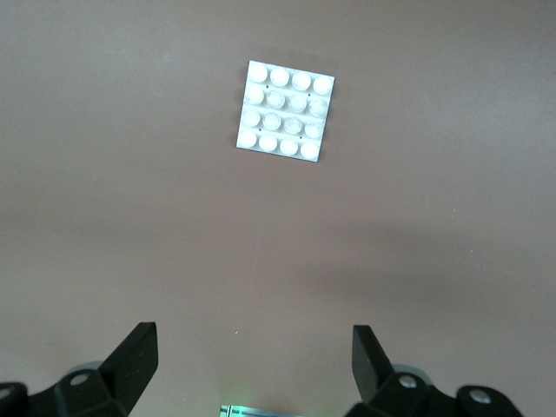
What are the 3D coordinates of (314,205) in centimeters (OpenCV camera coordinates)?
(5.6, -0.7, 54.3)

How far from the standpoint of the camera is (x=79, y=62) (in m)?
0.498

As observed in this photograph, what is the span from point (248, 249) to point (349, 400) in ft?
1.153

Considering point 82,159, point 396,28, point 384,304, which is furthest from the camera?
point 384,304

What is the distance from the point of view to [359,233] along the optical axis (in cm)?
55.2

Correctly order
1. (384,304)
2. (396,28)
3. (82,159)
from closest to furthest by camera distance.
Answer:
(396,28), (82,159), (384,304)

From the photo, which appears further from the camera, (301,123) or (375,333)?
(375,333)

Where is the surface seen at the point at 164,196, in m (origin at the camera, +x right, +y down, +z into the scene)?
(-0.187, -0.021, 0.543)

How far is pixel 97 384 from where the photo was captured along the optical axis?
104 mm

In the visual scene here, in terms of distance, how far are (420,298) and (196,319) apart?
15.46 inches

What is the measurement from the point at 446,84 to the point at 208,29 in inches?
14.23

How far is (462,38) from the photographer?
48.2 cm

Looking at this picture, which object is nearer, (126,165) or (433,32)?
(433,32)

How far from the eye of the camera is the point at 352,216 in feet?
1.791

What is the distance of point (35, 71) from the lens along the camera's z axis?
19.75 inches

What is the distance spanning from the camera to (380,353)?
13.4 cm

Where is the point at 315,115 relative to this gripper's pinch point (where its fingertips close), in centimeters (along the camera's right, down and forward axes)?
(6.3, -19.8, 33.2)

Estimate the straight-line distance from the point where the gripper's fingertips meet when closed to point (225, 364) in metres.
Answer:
0.511

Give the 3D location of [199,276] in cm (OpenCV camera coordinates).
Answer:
(-13.8, 11.4, 57.5)

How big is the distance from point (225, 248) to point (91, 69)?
1.123 feet

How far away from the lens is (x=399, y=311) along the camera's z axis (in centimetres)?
58.3

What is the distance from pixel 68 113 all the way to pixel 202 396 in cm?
54.8

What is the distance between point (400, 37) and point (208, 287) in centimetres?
49.6

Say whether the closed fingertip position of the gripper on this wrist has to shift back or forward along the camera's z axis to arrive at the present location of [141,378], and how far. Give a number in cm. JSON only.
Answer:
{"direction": "back", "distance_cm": 3.2}

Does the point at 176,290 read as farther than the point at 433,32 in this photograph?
Yes

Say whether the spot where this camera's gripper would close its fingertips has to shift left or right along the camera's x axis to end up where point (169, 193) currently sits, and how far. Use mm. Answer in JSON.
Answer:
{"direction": "left", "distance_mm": 167}

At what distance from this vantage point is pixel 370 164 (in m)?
0.527
